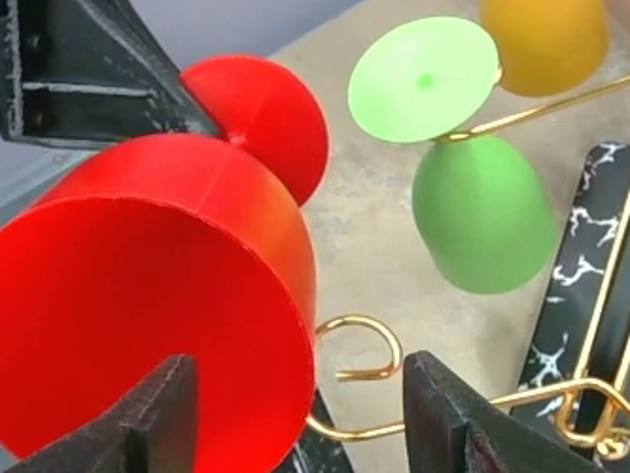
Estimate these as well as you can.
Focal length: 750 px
From the camera's point of view, is point (78, 105) or point (362, 212) farther away? Tell me briefly.
That's point (362, 212).

is the camera less than 8 centimeters away from point (311, 335)
nope

Could you tell me how far apart point (176, 243) and point (362, 212) really are in cm? Tell me briefly.
53.1 centimeters

Check which of point (48, 140) and point (176, 243) is farther from the camera. Tell me briefly.
Point (48, 140), I'd say.

How far away does point (392, 91) sit from the point where this was shot in cm? Tell me briefly.
Maybe 37.2 centimeters.

